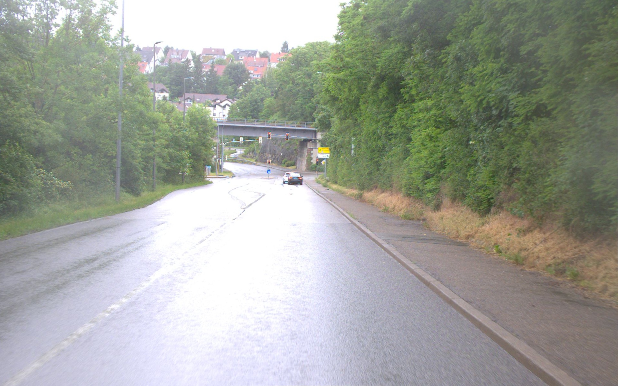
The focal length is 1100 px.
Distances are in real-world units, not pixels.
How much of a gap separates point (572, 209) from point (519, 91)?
4396mm

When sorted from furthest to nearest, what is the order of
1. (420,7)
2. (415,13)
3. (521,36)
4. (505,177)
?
(415,13)
(420,7)
(505,177)
(521,36)

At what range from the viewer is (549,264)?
18.7m

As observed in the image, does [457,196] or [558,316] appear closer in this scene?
[558,316]

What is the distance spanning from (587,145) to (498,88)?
21.3 feet

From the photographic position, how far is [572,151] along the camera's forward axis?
58.6 ft

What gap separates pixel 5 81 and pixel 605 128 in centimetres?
1357

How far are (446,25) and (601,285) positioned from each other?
2180cm

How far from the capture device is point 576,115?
20357 millimetres

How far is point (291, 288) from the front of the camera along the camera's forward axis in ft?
48.1

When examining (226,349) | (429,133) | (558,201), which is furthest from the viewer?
(429,133)

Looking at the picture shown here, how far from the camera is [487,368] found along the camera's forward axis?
8.91m

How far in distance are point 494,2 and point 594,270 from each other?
1190 centimetres

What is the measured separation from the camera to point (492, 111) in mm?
26831

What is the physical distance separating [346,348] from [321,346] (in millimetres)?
311

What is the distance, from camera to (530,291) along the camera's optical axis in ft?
47.9

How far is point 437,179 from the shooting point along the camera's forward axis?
39686mm

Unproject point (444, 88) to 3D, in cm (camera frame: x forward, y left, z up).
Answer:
(3489, -436, 316)

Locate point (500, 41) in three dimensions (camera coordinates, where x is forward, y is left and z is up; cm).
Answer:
(2572, -452, 342)

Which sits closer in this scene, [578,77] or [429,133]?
[578,77]

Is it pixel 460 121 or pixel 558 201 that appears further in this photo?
pixel 460 121

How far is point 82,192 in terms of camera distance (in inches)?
1698

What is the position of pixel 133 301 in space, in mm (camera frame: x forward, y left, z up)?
(13085, 2057, -1324)
